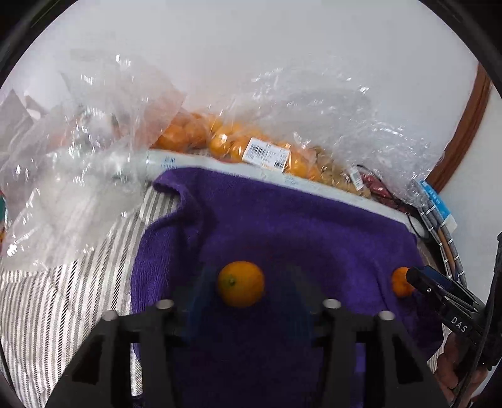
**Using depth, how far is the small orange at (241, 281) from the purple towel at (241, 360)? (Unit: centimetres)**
6.2 centimetres

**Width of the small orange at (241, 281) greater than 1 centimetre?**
yes

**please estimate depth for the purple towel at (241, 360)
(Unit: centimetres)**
10.7 centimetres

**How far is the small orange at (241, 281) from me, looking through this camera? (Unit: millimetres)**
108 millimetres

